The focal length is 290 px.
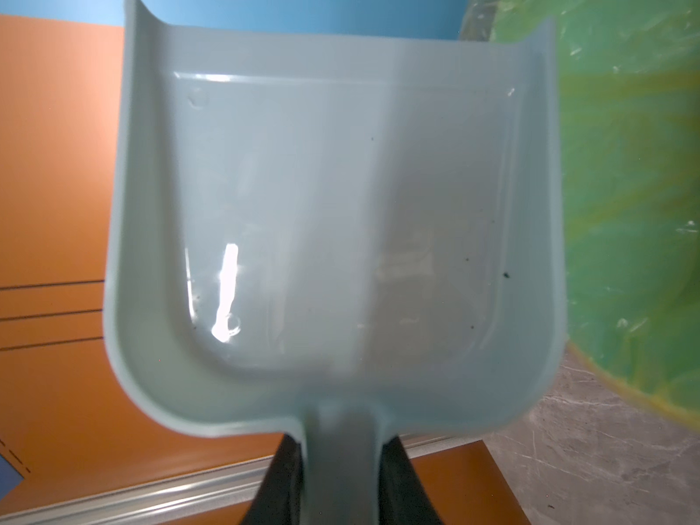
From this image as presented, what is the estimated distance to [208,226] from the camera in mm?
98

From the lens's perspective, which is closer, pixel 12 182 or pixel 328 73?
pixel 328 73

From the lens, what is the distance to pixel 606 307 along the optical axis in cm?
13.5

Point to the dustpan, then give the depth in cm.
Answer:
[330, 204], 10.1 cm

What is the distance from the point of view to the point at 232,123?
0.097 meters

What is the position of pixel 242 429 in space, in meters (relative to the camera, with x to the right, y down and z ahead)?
(-0.027, 0.038, 0.072)

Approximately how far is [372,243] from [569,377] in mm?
457

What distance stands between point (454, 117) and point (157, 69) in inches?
3.88

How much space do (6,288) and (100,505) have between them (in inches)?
15.91

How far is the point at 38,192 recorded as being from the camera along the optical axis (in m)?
0.249

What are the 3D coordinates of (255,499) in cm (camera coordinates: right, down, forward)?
(-2.2, 5.1, 6.8)

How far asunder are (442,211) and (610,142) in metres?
0.145

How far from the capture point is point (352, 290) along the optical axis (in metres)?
0.101

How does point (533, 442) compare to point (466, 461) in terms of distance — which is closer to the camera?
point (533, 442)

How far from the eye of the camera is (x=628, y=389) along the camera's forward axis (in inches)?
4.53

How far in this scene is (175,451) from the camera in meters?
0.473

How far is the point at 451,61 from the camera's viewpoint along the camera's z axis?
0.099 m

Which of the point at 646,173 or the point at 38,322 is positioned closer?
the point at 646,173
